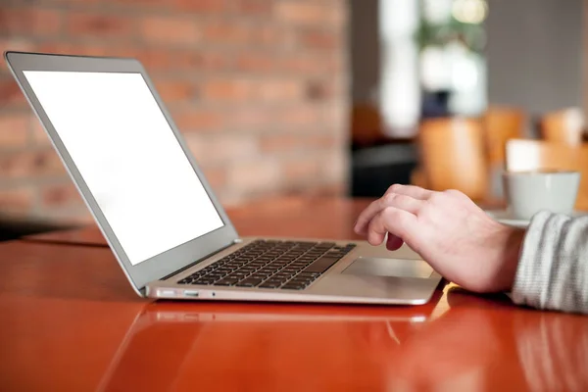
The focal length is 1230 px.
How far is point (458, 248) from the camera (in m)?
1.040
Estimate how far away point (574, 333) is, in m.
0.949
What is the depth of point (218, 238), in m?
1.216
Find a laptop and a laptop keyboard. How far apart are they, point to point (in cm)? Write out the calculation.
Laptop: pixel (184, 202), depth ≈ 120.0 cm
Laptop keyboard: pixel (270, 266), depth ≈ 111.2 cm
Difference across the image ≈ 10.3 cm
Depth difference = 120.0 - 111.2 = 8.8 cm
Straight-line distance = √(difference across the image² + depth difference²) = √(10.3² + 8.8²) = 13.5 cm
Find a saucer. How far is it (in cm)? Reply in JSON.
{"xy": [518, 220], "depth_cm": 127.3}
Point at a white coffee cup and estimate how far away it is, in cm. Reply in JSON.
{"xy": [540, 192], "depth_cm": 130.7}
